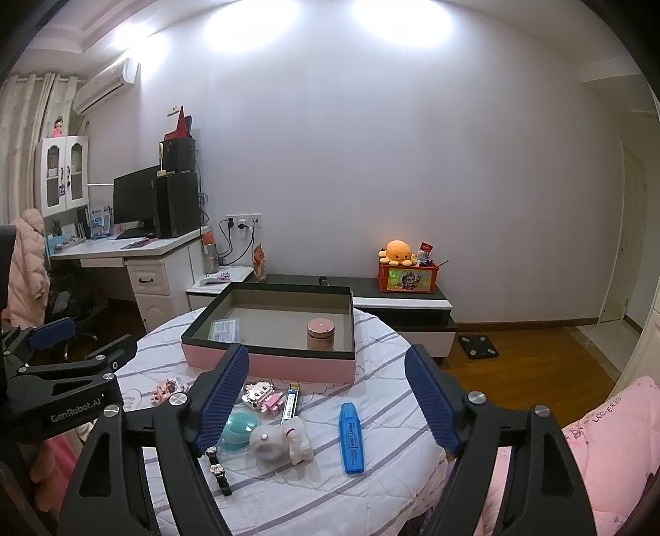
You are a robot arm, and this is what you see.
Input: From this vantage point, how far off is pixel x=444, y=316? Answer in m.
Output: 1.26
Input: Checking: how far is pixel x=241, y=234 from my camera right now? Answer in m.
Output: 1.53
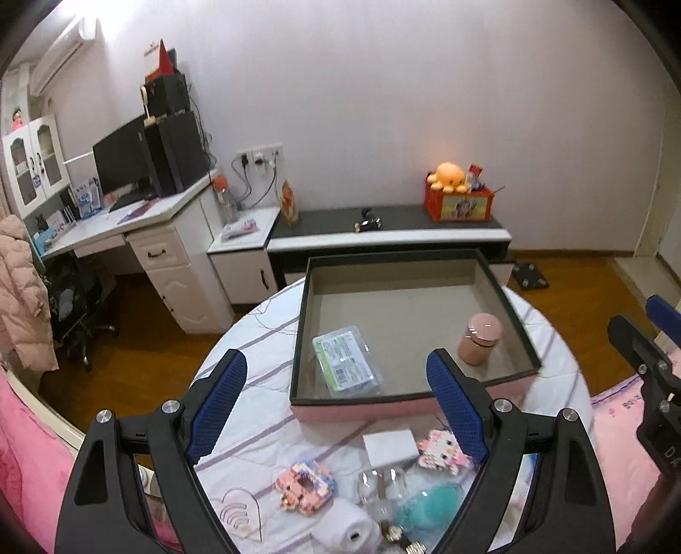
Input: From this vantage point, how far off is pixel x=189, y=441? Answer in m.
Output: 0.06
Input: Checking: how far is pixel x=330, y=271 from my camera right now? Answer in m.
Output: 0.41
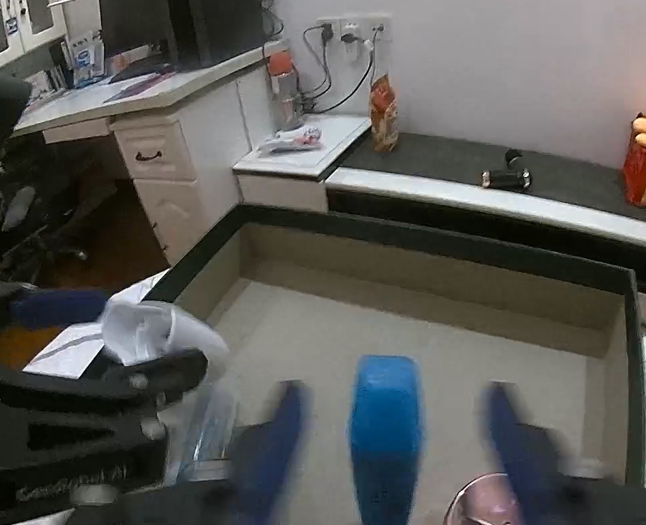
Input: From this vantage point, how far off is pixel x=137, y=167? Answer in m.
Output: 1.13
Input: Checking: how far is pixel x=544, y=100 from my camera right now? Answer in m.
Output: 0.98
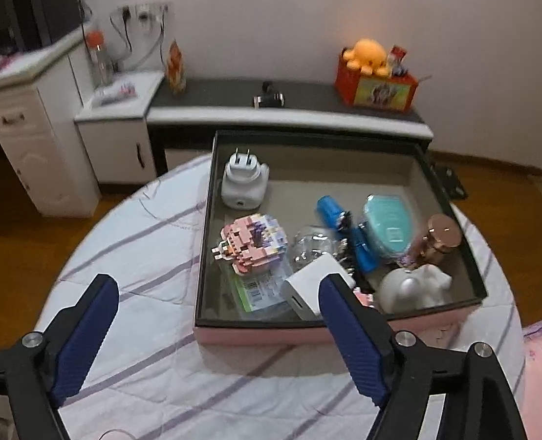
Input: From this vantage point, how far off is pixel x=227, y=198? Answer in m.
Output: 0.33
Input: Checking: how far is pixel x=91, y=96 from my camera right now? Answer in m.
Output: 1.01
